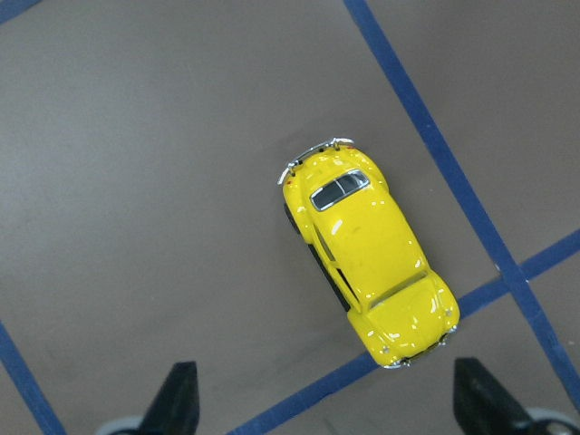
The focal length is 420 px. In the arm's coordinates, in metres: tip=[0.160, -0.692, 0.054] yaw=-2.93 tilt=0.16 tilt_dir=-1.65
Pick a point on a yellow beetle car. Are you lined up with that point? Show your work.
Yellow beetle car: pixel (401, 308)
Spot straight below the gripper: (311, 339)
Gap right in the picture ≈ 0.039 m
Gap up in the picture ≈ 0.019 m
Picture right, in the arm's axes = (cos(yaw), sin(yaw)) = (cos(-2.93), sin(-2.93)) = (-0.978, -0.210)
Picture up, in the arm's axes = (-sin(yaw), cos(yaw)) = (0.210, -0.978)
Move = gap right × picture right + gap up × picture up = 0.039 × (-0.978, -0.210) + 0.019 × (0.210, -0.978) = (-0.034, -0.027) m
Target = tip + move = (0.160, -0.692) + (-0.034, -0.027) = (0.126, -0.719) m
Length of the move = √((-0.034)² + (-0.027)²) = 0.043 m
Lined up (within 0.02 m)? 0.043 ≥ 0.02, so no
